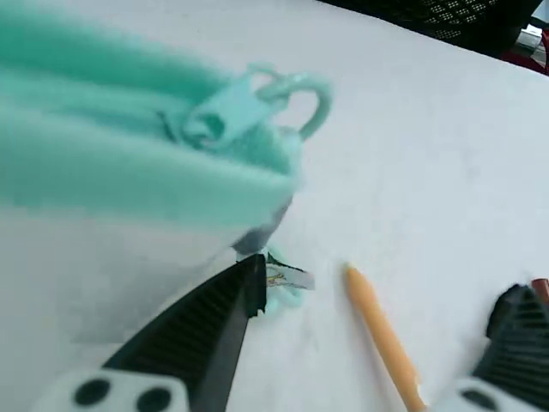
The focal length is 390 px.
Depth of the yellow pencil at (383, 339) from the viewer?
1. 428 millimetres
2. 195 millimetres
2

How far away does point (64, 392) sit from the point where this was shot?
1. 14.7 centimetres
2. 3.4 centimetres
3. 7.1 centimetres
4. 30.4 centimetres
3

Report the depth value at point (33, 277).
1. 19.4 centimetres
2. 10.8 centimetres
1

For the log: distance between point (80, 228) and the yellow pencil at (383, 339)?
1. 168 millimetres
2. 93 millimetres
1

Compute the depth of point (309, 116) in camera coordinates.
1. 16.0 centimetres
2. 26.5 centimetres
2

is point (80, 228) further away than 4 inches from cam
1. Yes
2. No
1

